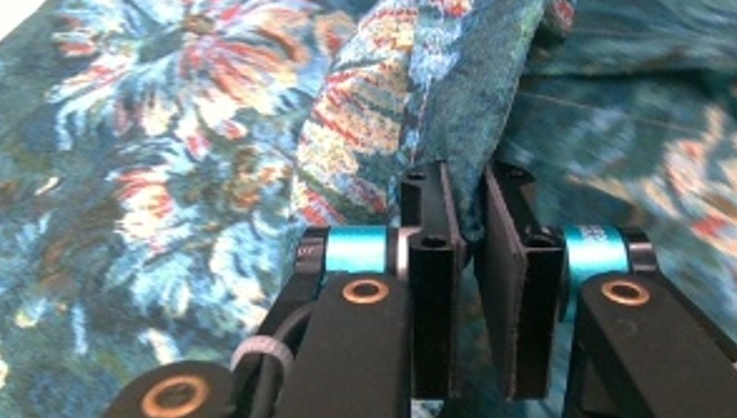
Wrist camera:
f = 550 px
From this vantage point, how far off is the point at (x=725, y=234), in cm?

Around 12.7 centimeters.

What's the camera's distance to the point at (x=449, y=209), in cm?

That's 9.3 centimeters.

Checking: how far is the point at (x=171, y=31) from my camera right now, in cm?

It's about 23.5 centimeters away.

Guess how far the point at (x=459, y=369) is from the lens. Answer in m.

The camera is 0.129 meters from the point at (x=459, y=369).

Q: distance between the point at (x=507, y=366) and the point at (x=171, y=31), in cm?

~20.8 centimeters

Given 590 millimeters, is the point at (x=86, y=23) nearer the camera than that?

yes

